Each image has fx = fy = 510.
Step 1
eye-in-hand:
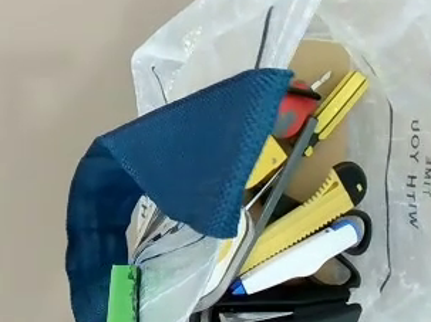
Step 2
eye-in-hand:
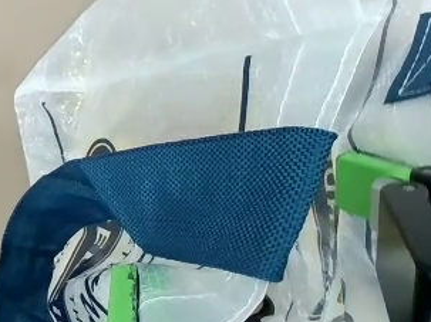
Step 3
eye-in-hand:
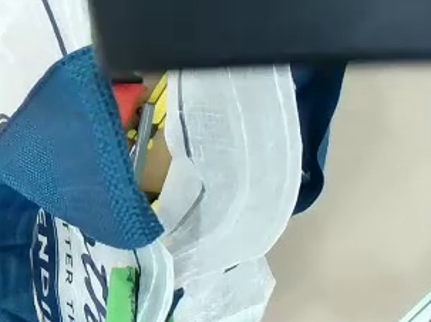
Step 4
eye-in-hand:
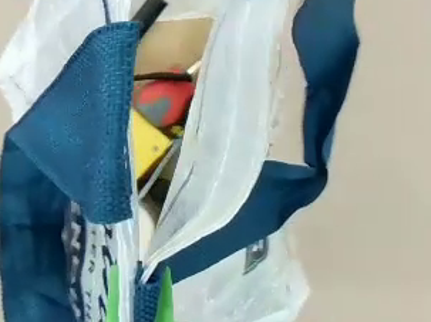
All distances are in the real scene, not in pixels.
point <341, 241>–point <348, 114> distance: 13.6 cm
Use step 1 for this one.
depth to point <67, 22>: 37.0 cm
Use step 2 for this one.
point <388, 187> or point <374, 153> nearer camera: Point <388, 187>
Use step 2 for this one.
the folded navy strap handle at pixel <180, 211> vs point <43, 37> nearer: The folded navy strap handle at pixel <180, 211>
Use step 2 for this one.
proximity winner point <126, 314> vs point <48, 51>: Point <126, 314>
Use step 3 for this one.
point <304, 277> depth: 43.5 cm
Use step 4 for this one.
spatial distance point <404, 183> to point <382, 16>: 18.0 cm
